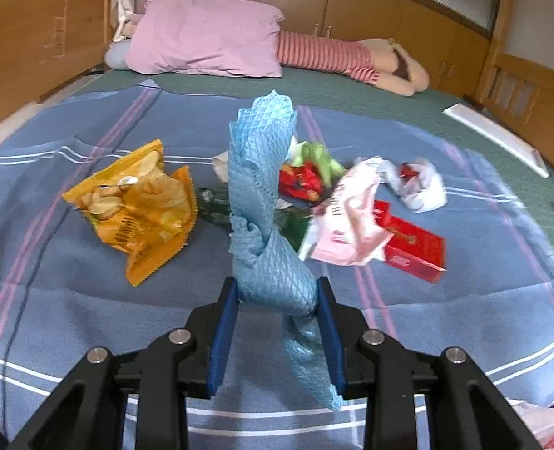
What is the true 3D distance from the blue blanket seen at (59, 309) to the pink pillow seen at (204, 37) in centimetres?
81.8 cm
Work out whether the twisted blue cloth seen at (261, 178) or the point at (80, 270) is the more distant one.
the point at (80, 270)
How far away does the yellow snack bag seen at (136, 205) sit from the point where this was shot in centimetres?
22.4 cm
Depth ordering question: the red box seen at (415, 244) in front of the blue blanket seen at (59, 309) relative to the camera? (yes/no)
no
